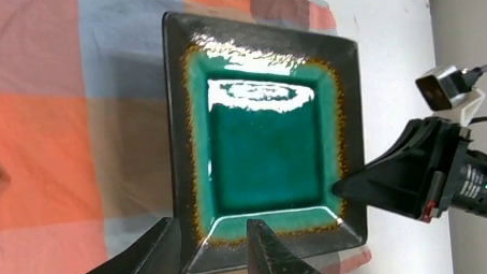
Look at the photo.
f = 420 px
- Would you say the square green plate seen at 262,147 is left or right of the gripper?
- Right
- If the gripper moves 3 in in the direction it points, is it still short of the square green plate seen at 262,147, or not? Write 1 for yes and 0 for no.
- 1
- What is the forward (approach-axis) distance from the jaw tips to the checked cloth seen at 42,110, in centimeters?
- About 16.2 cm
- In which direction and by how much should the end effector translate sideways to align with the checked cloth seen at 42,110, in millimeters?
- 135 mm to the left
